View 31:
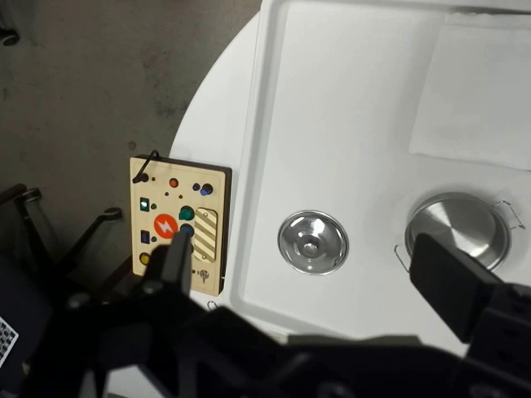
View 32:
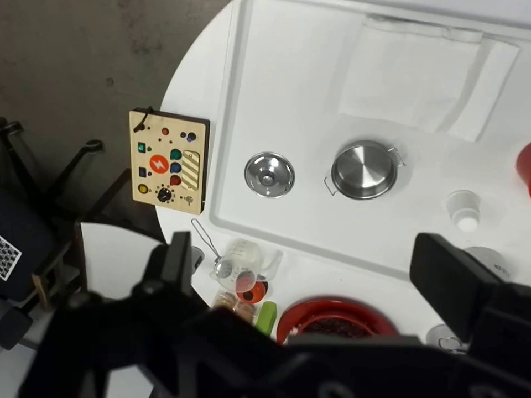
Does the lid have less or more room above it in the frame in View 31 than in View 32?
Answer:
More.
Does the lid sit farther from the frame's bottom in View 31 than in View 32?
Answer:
No.
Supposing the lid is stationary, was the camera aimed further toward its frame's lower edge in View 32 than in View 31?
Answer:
Yes.
